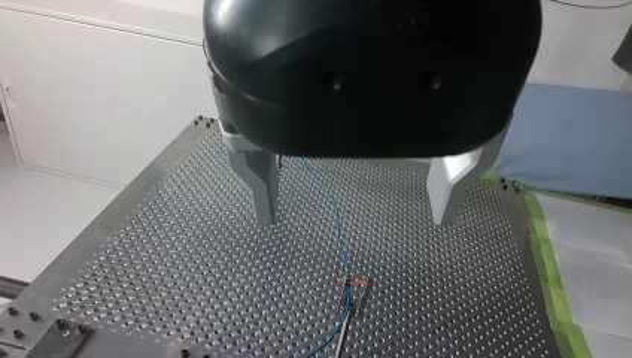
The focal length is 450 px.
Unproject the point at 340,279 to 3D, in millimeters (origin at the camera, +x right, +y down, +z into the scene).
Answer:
(32, 144, 752)

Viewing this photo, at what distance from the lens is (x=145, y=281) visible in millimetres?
689

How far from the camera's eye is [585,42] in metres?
1.419

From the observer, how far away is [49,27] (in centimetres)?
160.7

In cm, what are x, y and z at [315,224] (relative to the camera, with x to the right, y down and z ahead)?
(-1.1, 6.0, 86.3)

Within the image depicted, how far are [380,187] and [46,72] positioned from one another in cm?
143.1

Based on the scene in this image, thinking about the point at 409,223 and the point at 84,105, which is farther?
the point at 84,105

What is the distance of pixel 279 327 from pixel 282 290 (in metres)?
0.073

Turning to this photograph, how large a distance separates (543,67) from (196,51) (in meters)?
1.161

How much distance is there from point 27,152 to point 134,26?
2.740ft

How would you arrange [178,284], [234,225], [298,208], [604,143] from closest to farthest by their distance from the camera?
1. [178,284]
2. [234,225]
3. [298,208]
4. [604,143]

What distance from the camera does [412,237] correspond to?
0.870m

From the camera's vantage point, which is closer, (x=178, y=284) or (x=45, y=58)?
(x=178, y=284)

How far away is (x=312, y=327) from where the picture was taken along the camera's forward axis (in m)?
0.662

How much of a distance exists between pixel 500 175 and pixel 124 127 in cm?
139.5

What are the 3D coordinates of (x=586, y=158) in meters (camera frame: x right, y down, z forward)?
(0.694, -0.090, 1.190)

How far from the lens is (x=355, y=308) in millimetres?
696

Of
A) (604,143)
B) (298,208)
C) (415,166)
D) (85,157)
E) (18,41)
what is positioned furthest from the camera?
(85,157)

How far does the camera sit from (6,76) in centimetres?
175.5

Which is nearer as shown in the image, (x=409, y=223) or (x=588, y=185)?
(x=409, y=223)

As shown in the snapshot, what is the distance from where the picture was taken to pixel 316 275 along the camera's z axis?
0.752 meters

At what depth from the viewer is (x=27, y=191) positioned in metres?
1.878

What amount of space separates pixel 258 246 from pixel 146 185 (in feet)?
0.900
